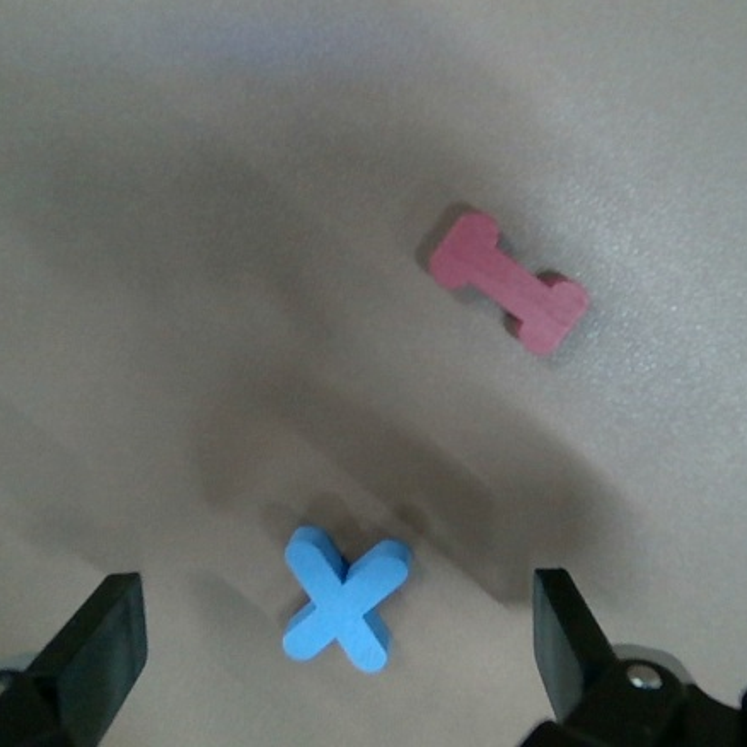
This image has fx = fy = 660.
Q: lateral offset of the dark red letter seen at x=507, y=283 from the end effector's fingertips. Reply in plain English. Relative to the jaws, the side-to-side position of the dark red letter seen at x=507, y=283 is 4 cm right.
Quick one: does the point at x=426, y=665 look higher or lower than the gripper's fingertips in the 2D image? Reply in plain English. In the 2D image, the point at x=426, y=665 appears lower than the gripper's fingertips.
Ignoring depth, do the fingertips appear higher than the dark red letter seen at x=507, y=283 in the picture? No.
